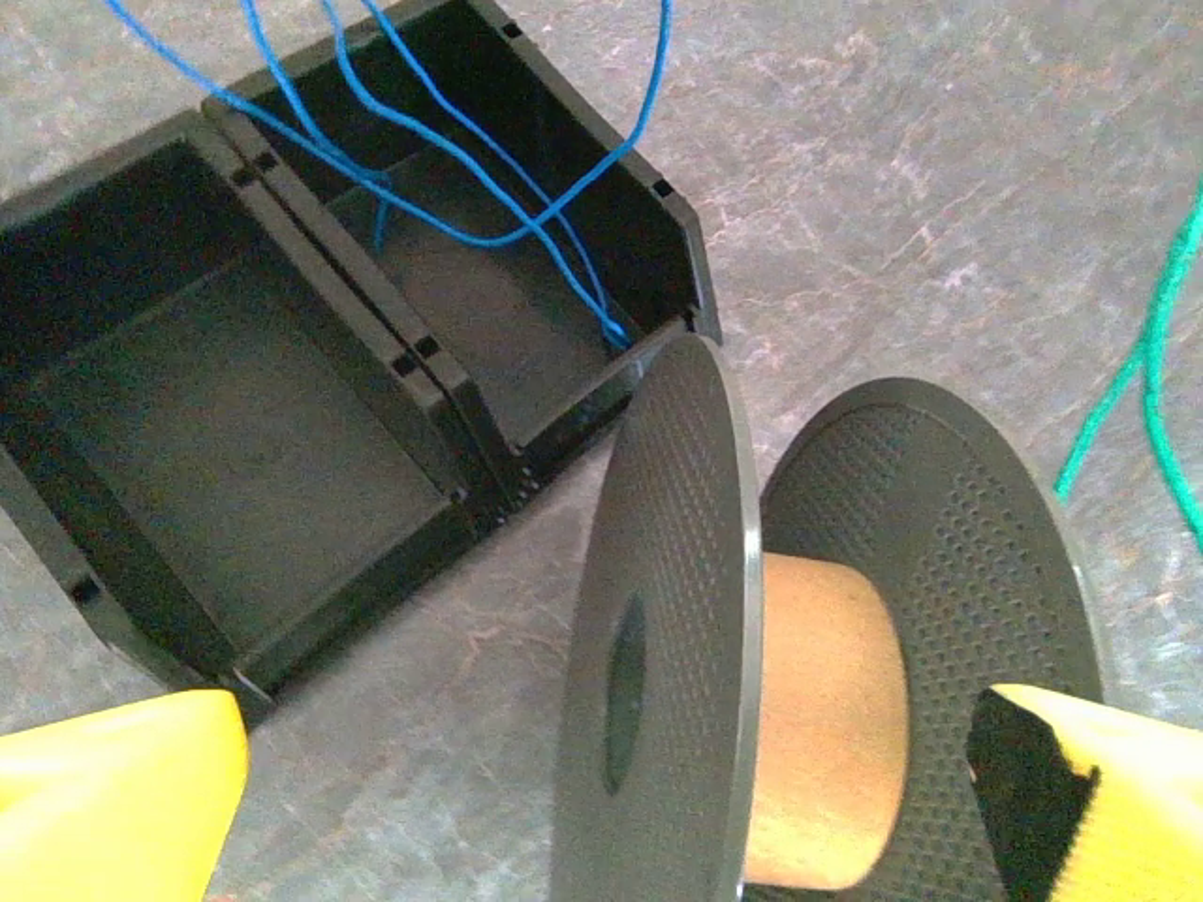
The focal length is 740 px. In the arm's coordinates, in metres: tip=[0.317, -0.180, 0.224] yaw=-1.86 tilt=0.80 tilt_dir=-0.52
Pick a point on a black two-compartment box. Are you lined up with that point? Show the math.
Black two-compartment box: at (269, 418)
Spot straight below the gripper: (489, 706)
Error right in the image ≈ -0.096 m
Error up in the image ≈ 0.114 m
Image right, in the arm's axes = (cos(yaw), sin(yaw)) = (cos(-1.86), sin(-1.86)) = (-0.285, -0.958)
Image up, in the arm's axes = (-sin(yaw), cos(yaw)) = (0.958, -0.285)
Move = error right × image right + error up × image up = -0.096 × (-0.285, -0.958) + 0.114 × (0.958, -0.285) = (0.137, 0.059) m
Goal = tip + move = (0.317, -0.180) + (0.137, 0.059) = (0.454, -0.121) m
Distance to move = √(0.137² + 0.059²) = 0.149 m
Lined up (within 0.02 m)? 0.149 ≥ 0.02, so no
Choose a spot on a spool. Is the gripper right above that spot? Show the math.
Spool: at (803, 769)
Spot straight below the gripper: (489, 706)
Error right in the image ≈ 0.061 m
Error up in the image ≈ -0.013 m
Image right, in the arm's axes = (cos(yaw), sin(yaw)) = (cos(-1.86), sin(-1.86)) = (-0.285, -0.958)
Image up, in the arm's axes = (-sin(yaw), cos(yaw)) = (0.958, -0.285)
Move = error right × image right + error up × image up = 0.061 × (-0.285, -0.958) + (-0.013) × (0.958, -0.285) = (-0.030, -0.055) m
Goal = tip + move = (0.317, -0.180) + (-0.030, -0.055) = (0.287, -0.235) m
Distance to move = √((-0.030)² + (-0.055)²) = 0.063 m
Lined up (within 0.02 m)? 0.063 ≥ 0.02, so no
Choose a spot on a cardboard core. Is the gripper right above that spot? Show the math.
Cardboard core: at (833, 696)
Spot straight below the gripper: (489, 706)
Error right in the image ≈ 0.070 m
Error up in the image ≈ 0.003 m
Image right, in the arm's axes = (cos(yaw), sin(yaw)) = (cos(-1.86), sin(-1.86)) = (-0.285, -0.958)
Image up, in the arm's axes = (-sin(yaw), cos(yaw)) = (0.958, -0.285)
Move = error right × image right + error up × image up = 0.070 × (-0.285, -0.958) + 0.003 × (0.958, -0.285) = (-0.017, -0.068) m
Goal = tip + move = (0.317, -0.180) + (-0.017, -0.068) = (0.300, -0.248) m
Distance to move = √((-0.017)² + (-0.068)²) = 0.070 m
Lined up (within 0.02 m)? 0.070 ≥ 0.02, so no
